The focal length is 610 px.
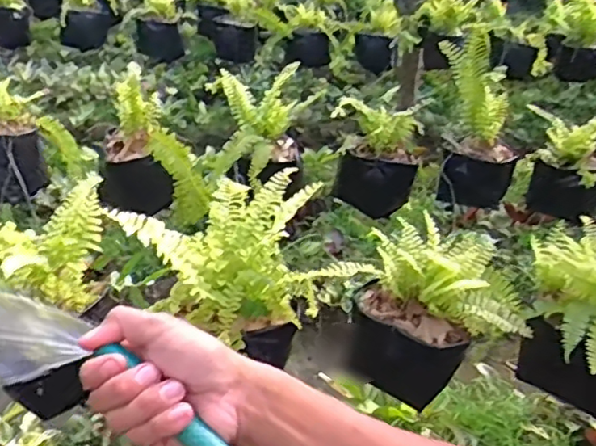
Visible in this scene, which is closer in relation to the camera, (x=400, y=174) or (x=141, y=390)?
(x=141, y=390)

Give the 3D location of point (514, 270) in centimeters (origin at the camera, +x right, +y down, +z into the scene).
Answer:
(80.1, 17.5, 227.1)

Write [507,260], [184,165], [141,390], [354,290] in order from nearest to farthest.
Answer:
[141,390] → [354,290] → [184,165] → [507,260]

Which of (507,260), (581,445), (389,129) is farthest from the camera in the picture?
(507,260)

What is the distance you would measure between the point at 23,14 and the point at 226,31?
631 mm

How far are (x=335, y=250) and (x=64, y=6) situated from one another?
125.3cm

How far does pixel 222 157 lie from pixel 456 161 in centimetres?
47.6

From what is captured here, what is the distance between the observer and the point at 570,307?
2.523 ft

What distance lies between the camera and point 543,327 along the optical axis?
0.837m

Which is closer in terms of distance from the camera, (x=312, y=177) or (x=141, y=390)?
(x=141, y=390)

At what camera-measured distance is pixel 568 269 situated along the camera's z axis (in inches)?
30.25

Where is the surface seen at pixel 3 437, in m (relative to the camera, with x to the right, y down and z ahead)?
(-0.692, 0.504, 1.431)

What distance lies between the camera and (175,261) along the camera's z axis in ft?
2.259

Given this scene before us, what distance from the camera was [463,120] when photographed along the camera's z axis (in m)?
1.327

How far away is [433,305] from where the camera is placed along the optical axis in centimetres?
76.0

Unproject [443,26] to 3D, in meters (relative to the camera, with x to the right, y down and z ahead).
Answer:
(0.546, -0.737, 2.308)

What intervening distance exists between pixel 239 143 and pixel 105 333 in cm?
75.9

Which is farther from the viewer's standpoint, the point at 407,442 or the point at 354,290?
the point at 354,290

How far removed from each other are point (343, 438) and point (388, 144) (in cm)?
88.7

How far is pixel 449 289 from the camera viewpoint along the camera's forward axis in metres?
0.735

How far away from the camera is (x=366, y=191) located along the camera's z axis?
1280mm

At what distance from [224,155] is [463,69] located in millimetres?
511

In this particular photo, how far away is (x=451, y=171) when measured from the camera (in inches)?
50.80
